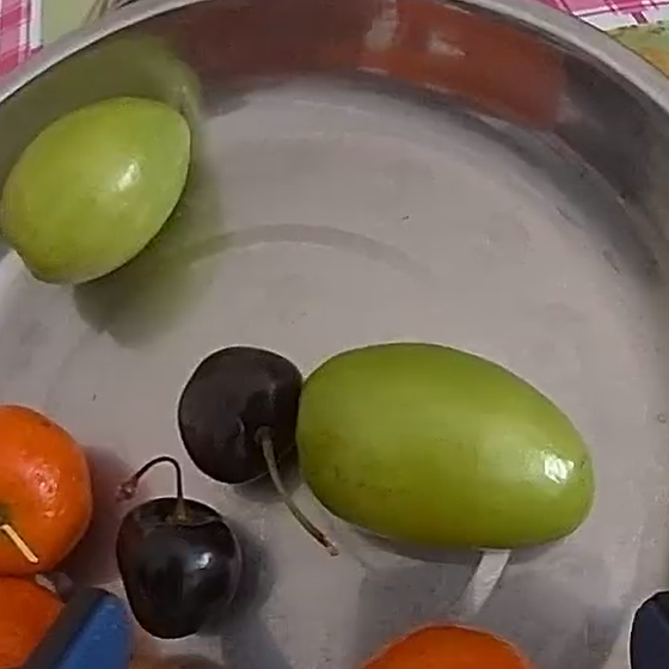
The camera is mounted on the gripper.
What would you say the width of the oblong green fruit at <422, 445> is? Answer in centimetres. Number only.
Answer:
3.4
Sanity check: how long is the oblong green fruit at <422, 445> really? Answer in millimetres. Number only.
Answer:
50
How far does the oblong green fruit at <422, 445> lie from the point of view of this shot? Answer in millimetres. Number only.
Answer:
121
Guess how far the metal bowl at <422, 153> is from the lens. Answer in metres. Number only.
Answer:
0.174
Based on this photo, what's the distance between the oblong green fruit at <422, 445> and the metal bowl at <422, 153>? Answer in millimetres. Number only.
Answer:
86
